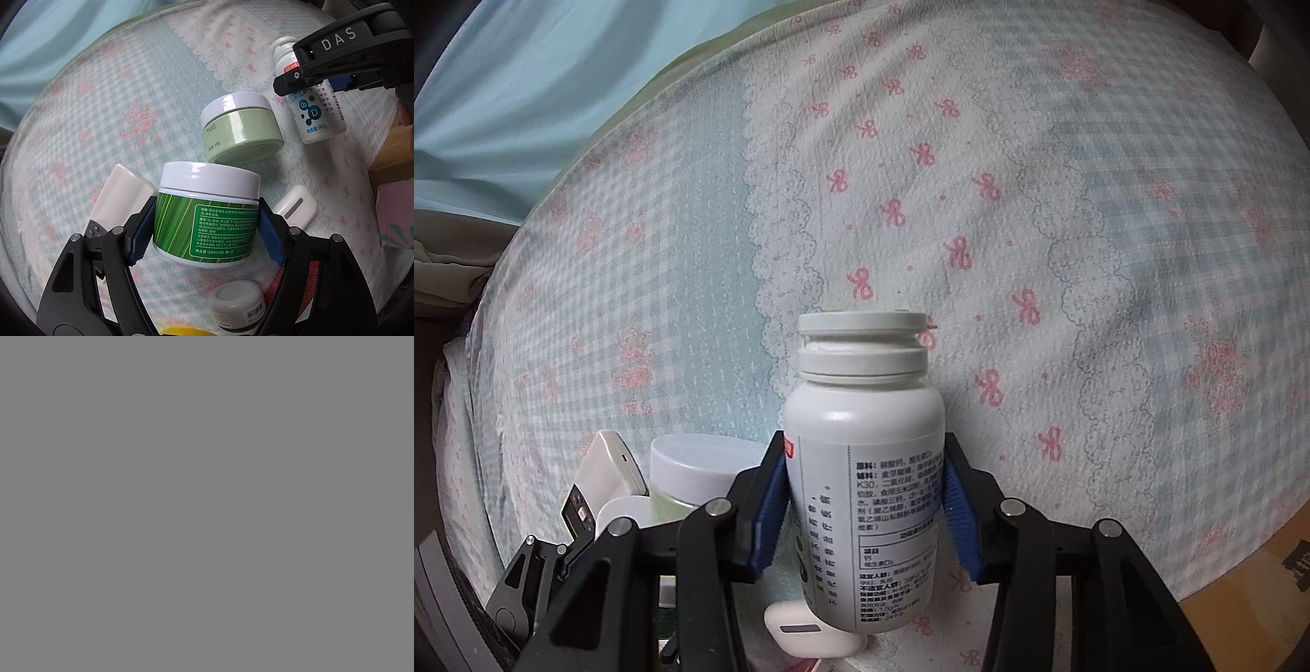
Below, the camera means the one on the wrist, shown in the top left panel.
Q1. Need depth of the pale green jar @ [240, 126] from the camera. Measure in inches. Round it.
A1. 4 in

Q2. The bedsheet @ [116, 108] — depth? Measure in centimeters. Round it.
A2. 19 cm

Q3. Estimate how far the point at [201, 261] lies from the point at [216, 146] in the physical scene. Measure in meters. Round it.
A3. 0.08 m

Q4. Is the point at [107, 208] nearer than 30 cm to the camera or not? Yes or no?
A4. Yes

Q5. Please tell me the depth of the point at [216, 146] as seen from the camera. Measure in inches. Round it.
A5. 5 in

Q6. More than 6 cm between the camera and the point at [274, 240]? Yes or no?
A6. Yes

